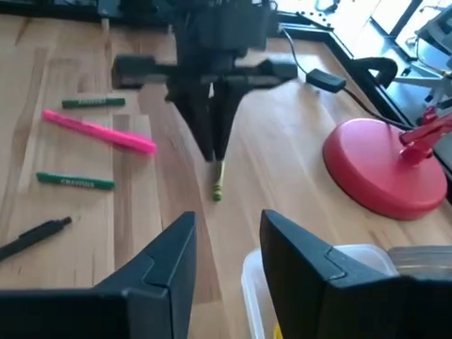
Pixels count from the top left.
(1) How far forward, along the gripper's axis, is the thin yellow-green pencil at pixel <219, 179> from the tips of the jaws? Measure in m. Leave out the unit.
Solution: 0.214
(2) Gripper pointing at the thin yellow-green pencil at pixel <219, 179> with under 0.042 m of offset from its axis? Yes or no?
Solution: No
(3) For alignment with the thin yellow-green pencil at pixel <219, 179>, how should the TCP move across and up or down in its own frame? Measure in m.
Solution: right: 0.014, then down: 0.069
